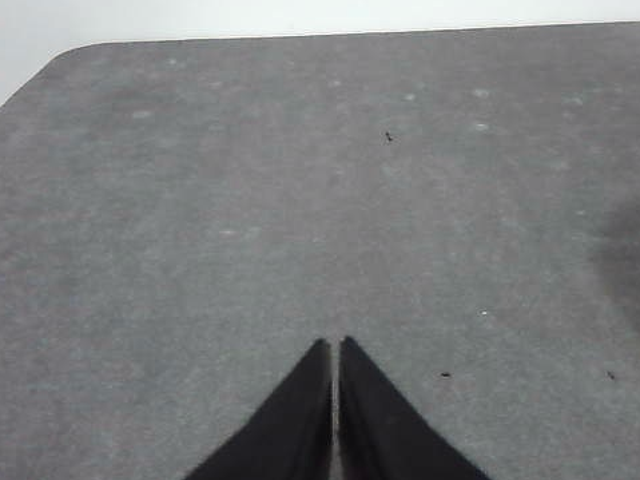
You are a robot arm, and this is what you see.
The camera sees the spot at 110,317 at a depth of 315 millimeters.
The Euclidean distance from the spot at 525,463 to the spot at 580,413 measures 36 millimeters.
The distance of the spot at 110,317 from the spot at 231,293 is about 62 millimeters.
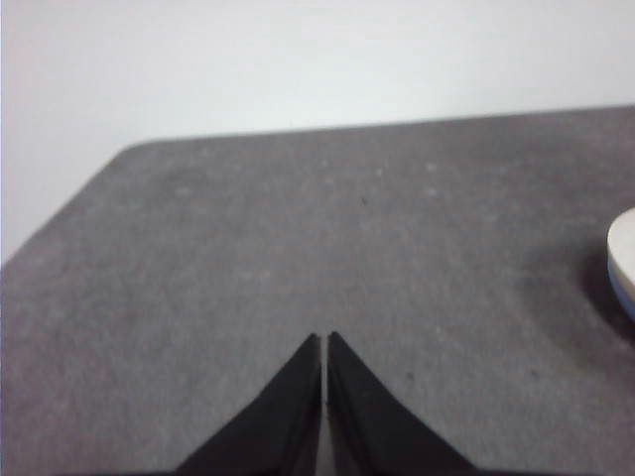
The camera sees the spot at 525,442 at a depth of 232 millimeters.
The Euclidean distance from the spot at 332,208 to the spot at 490,371 measures 244 millimeters.
The distance of the spot at 491,44 from the spot at 537,33 is about 66 millimeters.
